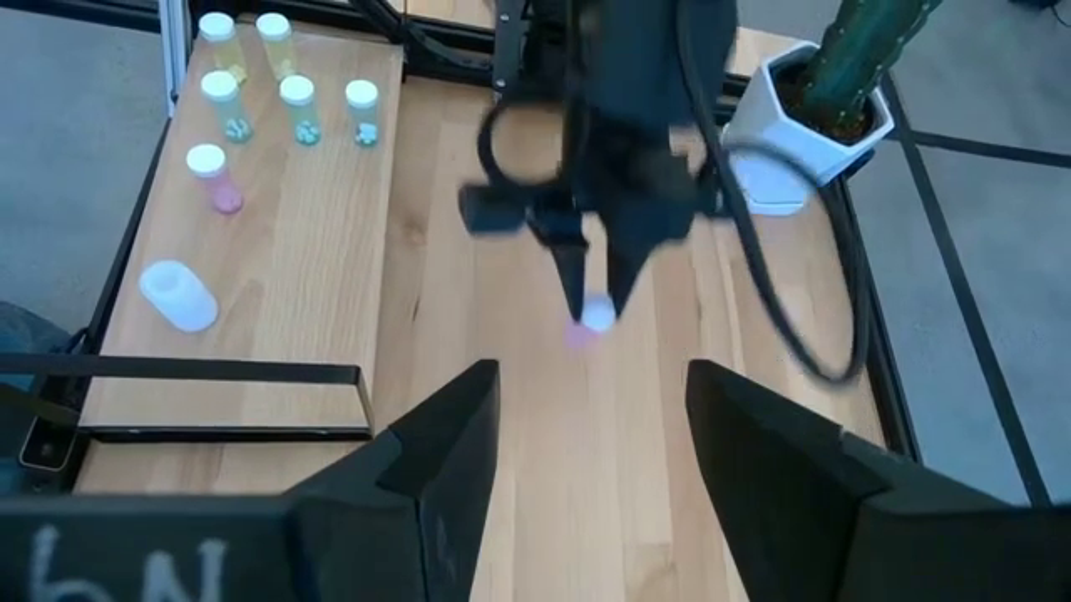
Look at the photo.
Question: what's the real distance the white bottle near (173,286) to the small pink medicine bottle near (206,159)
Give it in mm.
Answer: 107 mm

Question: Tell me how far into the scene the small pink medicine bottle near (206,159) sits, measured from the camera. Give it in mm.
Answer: 406 mm

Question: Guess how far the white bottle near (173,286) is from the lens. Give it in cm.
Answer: 36.3 cm

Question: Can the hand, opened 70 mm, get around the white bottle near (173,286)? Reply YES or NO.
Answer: YES

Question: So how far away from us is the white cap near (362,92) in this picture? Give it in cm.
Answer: 48.2 cm

